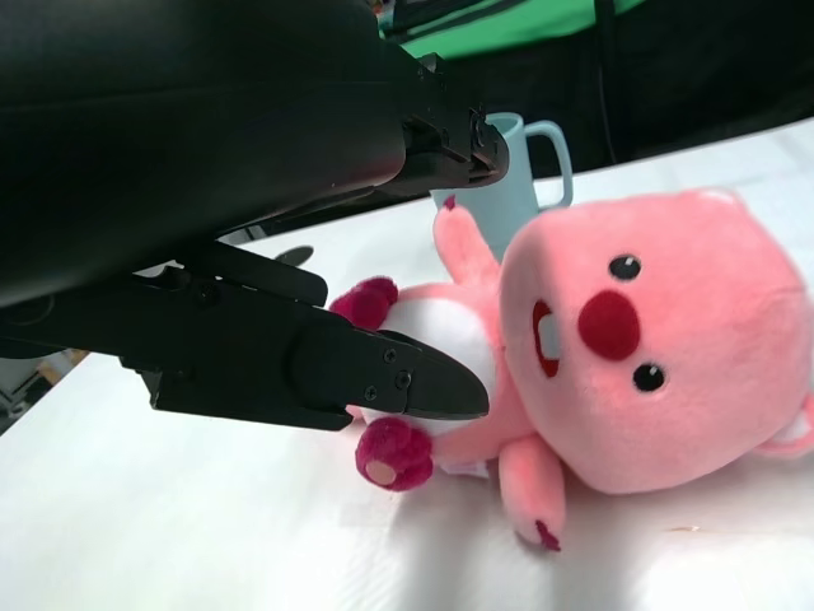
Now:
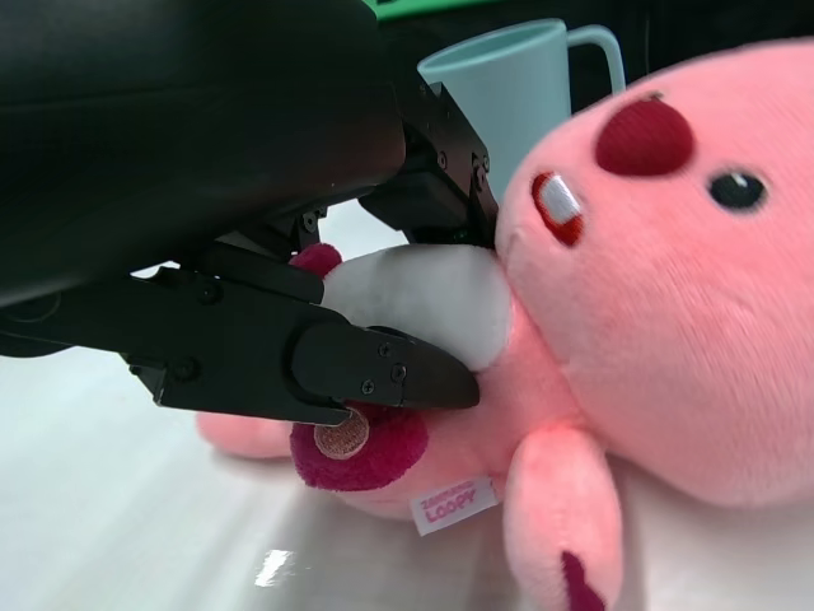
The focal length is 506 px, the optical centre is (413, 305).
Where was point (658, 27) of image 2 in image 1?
[612, 82]
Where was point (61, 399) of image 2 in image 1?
[159, 435]
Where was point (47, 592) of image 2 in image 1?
[196, 563]
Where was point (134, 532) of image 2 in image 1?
[247, 522]
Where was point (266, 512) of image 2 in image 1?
[340, 500]
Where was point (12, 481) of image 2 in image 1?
[140, 497]
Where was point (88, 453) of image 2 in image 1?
[195, 473]
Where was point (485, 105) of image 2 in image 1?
[468, 196]
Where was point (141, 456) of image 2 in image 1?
[238, 471]
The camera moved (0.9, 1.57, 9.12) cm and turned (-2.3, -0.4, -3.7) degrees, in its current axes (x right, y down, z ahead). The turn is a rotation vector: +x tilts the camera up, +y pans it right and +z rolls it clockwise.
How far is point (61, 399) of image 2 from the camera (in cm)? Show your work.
Same point in image 1: (159, 435)
Lens distortion: small
Corrected for the turn = (159, 435) rotated by (2.3, 0.4, 3.7) degrees = (159, 397)
Disparity in x = 159 − 61 = 98 px
Pixels from centre = 159 − 413 = -254 px
Depth = (focal length × move right − pixels from centre × move ahead) ÷ disparity = (506 × 0.9 − (-254) × 9.12) ÷ 98 = (455.4 − (-2316.48)) ÷ 98 = 2771.88 ÷ 98 = 28.3 cm
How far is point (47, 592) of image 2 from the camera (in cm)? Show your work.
Same point in image 1: (196, 563)
Lens distortion: small
Corrected for the turn = (196, 563) rotated by (2.3, 0.4, 3.7) degrees = (189, 523)
Disparity in x = 189 − 47 = 142 px
Pixels from centre = 189 − 413 = -224 px
Depth = (focal length × move right − pixels from centre × move ahead) ÷ disparity = (506 × 0.9 − (-224) × 9.12) ÷ 142 = (455.4 − (-2042.88)) ÷ 142 = 2498.28 ÷ 142 = 17.6 cm
